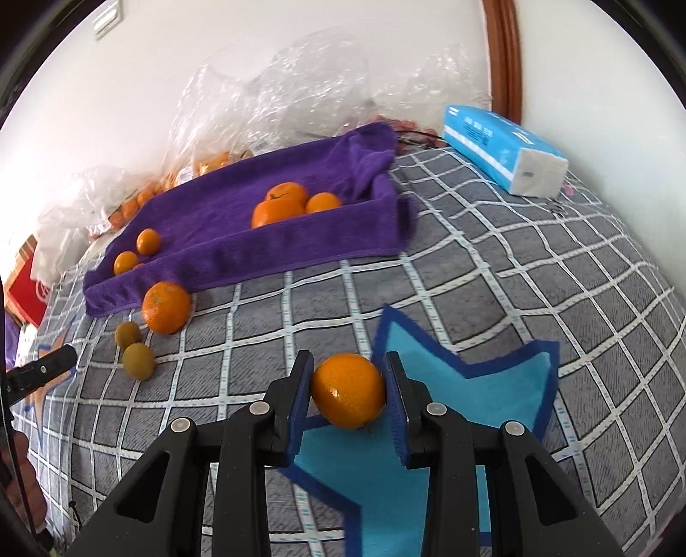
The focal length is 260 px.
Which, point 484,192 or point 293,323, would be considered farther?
point 484,192

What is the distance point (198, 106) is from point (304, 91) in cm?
20.3

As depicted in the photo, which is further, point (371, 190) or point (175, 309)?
point (371, 190)

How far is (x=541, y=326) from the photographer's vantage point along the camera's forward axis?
0.12 metres

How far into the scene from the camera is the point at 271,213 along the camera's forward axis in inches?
7.18

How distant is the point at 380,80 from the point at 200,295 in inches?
17.85

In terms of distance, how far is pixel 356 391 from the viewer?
0.312ft

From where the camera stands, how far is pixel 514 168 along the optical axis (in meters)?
0.19

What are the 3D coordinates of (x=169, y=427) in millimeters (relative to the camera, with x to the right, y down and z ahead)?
(-53, 40, 58)

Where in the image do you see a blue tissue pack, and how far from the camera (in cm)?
[501, 150], 19.9 cm

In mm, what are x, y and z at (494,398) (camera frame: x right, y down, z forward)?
(68, 50, 103)

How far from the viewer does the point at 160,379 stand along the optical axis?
139 millimetres

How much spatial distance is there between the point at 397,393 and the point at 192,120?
1.655 feet

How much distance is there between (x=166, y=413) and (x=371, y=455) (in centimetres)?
12.1

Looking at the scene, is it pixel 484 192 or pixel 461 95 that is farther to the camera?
pixel 461 95

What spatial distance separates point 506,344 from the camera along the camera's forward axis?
0.382 ft

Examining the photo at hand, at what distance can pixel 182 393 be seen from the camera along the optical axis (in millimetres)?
130

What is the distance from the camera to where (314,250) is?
0.593ft
